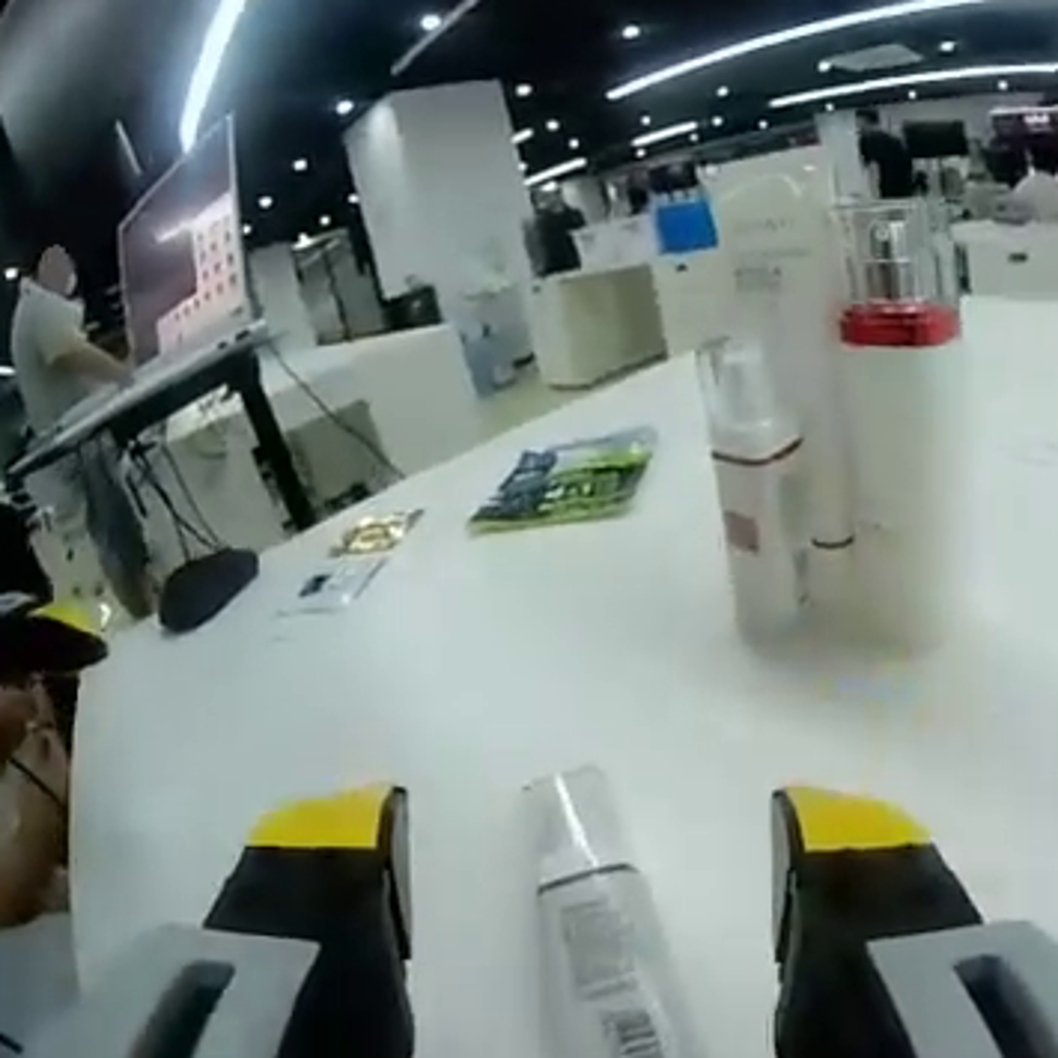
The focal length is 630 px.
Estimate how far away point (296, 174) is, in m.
4.680
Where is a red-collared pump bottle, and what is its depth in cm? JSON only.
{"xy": [898, 448], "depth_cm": 19.2}
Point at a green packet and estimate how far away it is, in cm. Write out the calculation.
Pixel: (567, 478)
Endpoints: (482, 504), (648, 465)
Apparent span = sqrt((648 - 482)^2 + (504 - 465)^2) = 171 px
Real span ≈ 12.7 cm
Depth = focal length * real span / apparent span = 630 * 12.7 / 171 = 46.8 cm
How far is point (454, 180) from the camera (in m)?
4.311
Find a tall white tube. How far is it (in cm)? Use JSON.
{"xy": [794, 314], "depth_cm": 20.9}
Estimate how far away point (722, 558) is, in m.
0.339
